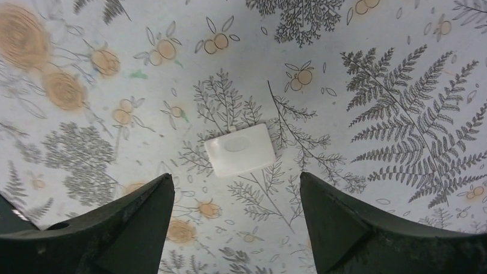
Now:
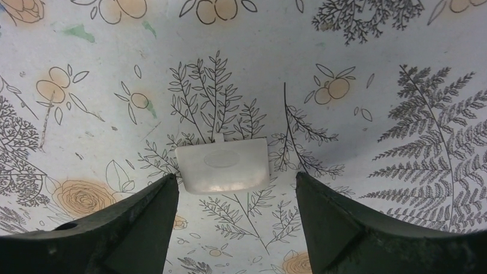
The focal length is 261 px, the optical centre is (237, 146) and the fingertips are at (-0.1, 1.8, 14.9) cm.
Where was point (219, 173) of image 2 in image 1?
[237, 157]
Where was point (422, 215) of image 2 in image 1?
[411, 170]
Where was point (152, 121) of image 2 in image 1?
[186, 125]
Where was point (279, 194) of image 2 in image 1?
[287, 169]
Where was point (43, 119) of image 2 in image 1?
[116, 137]
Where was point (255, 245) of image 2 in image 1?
[280, 225]
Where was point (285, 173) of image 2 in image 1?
[286, 149]
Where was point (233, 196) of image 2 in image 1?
[252, 177]
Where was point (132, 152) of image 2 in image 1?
[175, 152]
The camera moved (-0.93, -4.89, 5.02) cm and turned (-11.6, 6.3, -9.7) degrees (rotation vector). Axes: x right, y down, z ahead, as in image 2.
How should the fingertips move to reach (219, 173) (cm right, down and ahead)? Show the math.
Same point in image 1: (237, 157)
Lens distortion: small
With the camera's turn undone = (237, 157) rotated by (11.6, -6.3, 9.7) degrees = (211, 101)
Parallax in y = 101 - 173 = -72 px
Pixels from centre = 101 - 146 = -45 px
Depth = (focal length * move down - pixels from centre * move ahead) / parallax = (261 * (-4.89) - (-45) * 5.02) / (-72) = (-1276.29 - (-225.9)) / (-72) = -1050.39 / (-72) = 14.6 cm
Right of the camera = (x - centre x) * depth / focal length = (219 - 237) * 14.6 / 261 = -1.0 cm
Down from the camera = (y - centre y) * depth / focal length = (173 - 146) * 14.6 / 261 = 1.5 cm
Offset = (right, down, depth) - fingertips = (-1.0, 1.5, 14.6) - (-0.1, 1.8, 14.9) = (-0.9, -0.3, -0.3) cm
Between the fingers? yes
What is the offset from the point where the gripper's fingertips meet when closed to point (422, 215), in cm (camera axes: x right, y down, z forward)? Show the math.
Same point in image 1: (411, 170)
Lens distortion: small
With the camera's turn undone = (411, 170) rotated by (11.6, -6.3, 9.7) degrees = (369, 142)
Parallax in y = 142 - 215 = -73 px
Pixels from centre = 142 - 146 = -4 px
Depth = (focal length * move down - pixels from centre * move ahead) / parallax = (261 * (-4.89) - (-4) * 5.02) / (-73) = (-1276.29 - (-20.08)) / (-73) = -1256.21 / (-73) = 17.2 cm
Right of the camera = (x - centre x) * depth / focal length = (422 - 237) * 17.2 / 261 = 12.2 cm
Down from the camera = (y - centre y) * depth / focal length = (215 - 146) * 17.2 / 261 = 4.5 cm
Offset = (right, down, depth) - fingertips = (12.2, 4.5, 17.2) - (-0.1, 1.8, 14.9) = (12.3, 2.7, 2.3) cm
Between the fingers? no
